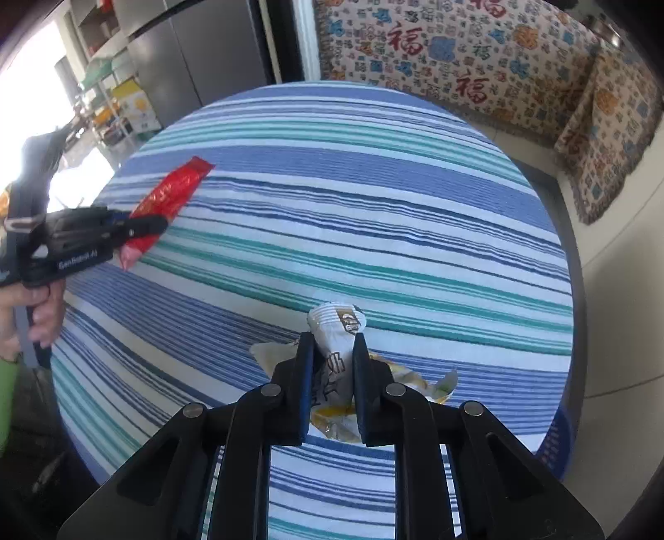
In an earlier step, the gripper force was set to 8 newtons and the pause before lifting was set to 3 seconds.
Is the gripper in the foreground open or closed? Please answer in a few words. Mostly closed, with a small gap.
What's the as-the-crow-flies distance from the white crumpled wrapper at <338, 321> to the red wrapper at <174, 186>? Roughly 21.4 centimeters
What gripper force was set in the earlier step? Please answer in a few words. 8 newtons
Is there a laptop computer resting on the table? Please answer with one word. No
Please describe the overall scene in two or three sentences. A table covered with a striped cloth in blue, white and green occupies most of the view, and a crumpled white and gold wrapper is between the black fingers in the foreground. On the left, a hand operates another black gripping device that holds a red wrapper. A patterned fabric with red characters is visible in the background.
